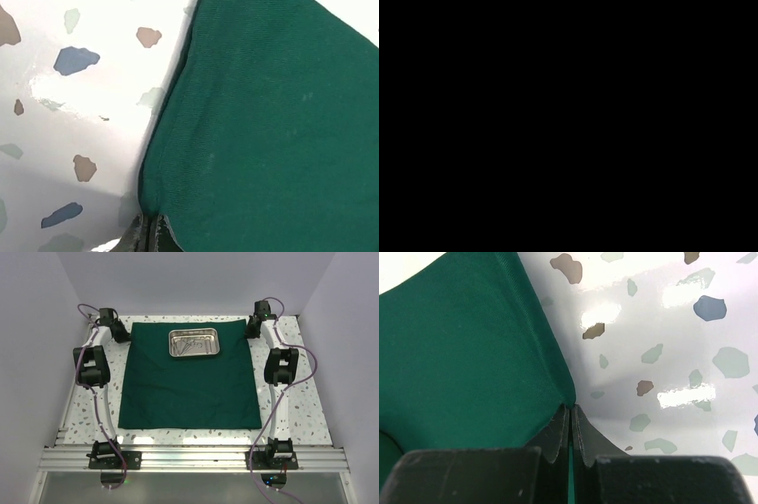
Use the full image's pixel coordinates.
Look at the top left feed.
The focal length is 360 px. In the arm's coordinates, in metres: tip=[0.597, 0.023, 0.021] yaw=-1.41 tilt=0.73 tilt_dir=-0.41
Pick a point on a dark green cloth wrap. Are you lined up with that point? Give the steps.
Dark green cloth wrap: pixel (284, 139)
Where the gripper would land if lowered straight down: (148, 214)
Error right in the picture ≈ 0.072 m
Error up in the picture ≈ 0.028 m
Picture right, in the arm's axes = (cos(yaw), sin(yaw)) = (cos(-1.41), sin(-1.41)) = (0.160, -0.987)
Picture up, in the arm's axes = (-sin(yaw), cos(yaw)) = (0.987, 0.160)
Move = error right * picture right + error up * picture up = 0.072 * (0.160, -0.987) + 0.028 * (0.987, 0.160) = (0.039, -0.067) m
New position = tip + move = (0.597, 0.023) + (0.039, -0.067) = (0.636, -0.044) m
Distance to move = sqrt(0.039^2 + (-0.067)^2) = 0.078 m
Lined up (within 0.02 m)? 0.078 >= 0.02, so no
